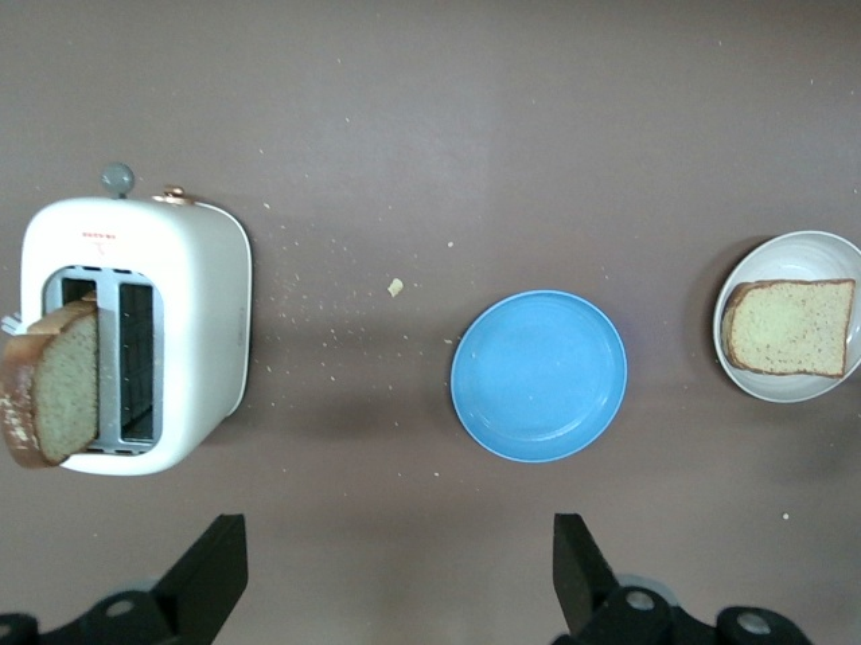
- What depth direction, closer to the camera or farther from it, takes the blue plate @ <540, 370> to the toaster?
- Closer
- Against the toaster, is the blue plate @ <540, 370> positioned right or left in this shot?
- Right
